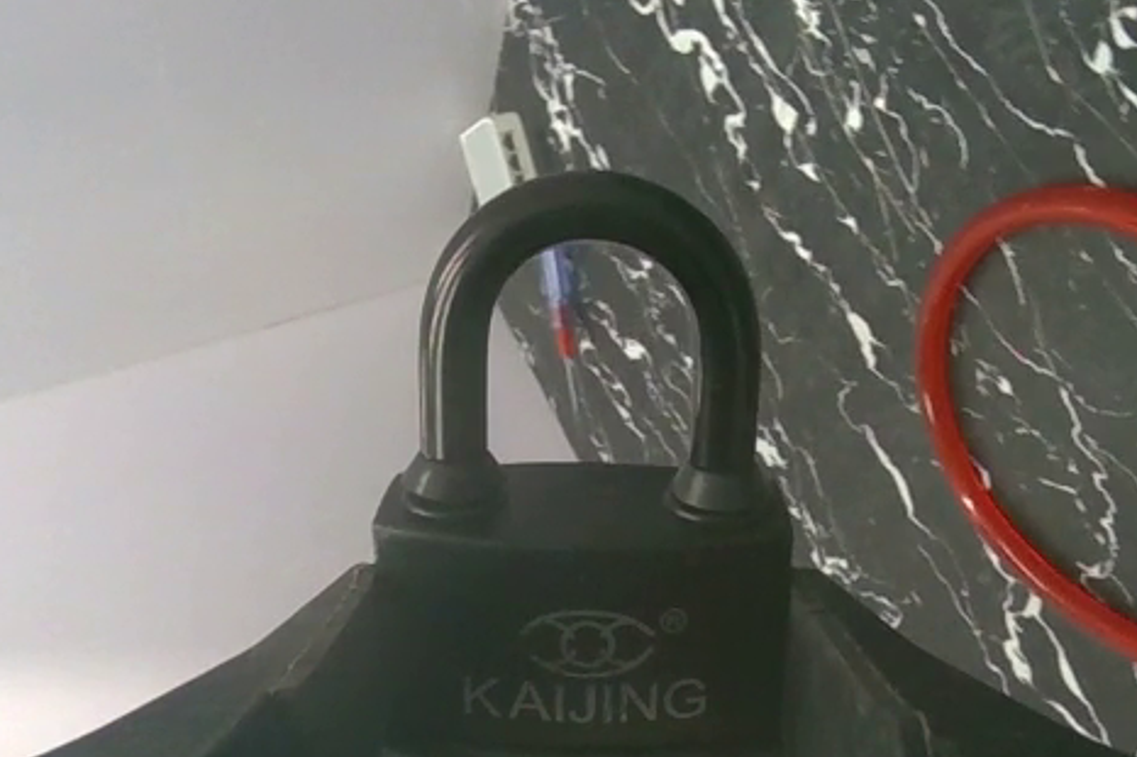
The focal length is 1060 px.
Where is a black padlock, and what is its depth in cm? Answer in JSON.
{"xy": [584, 575], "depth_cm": 13.2}
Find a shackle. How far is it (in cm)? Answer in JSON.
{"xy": [591, 203], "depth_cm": 12.0}
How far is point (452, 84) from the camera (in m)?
0.760
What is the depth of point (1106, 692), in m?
0.429
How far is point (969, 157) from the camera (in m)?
0.402
